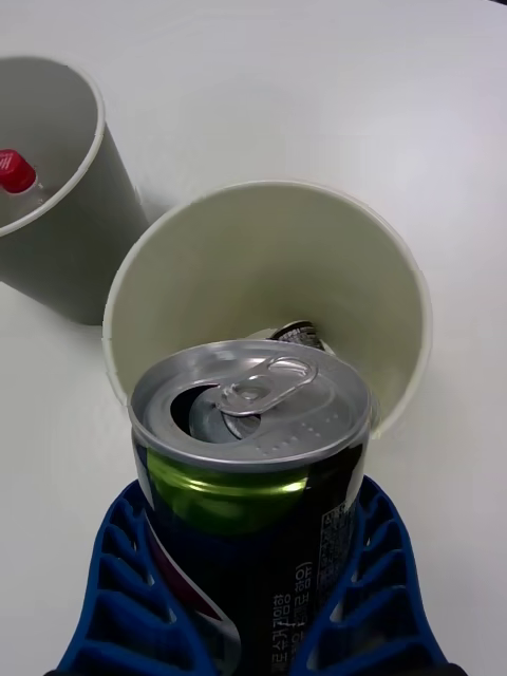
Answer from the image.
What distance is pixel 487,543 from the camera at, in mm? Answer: 393
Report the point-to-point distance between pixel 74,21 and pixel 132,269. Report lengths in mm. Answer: 737
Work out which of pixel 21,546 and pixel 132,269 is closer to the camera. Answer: pixel 132,269
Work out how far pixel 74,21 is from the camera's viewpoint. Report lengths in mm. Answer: 740
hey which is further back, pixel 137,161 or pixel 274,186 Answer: pixel 137,161
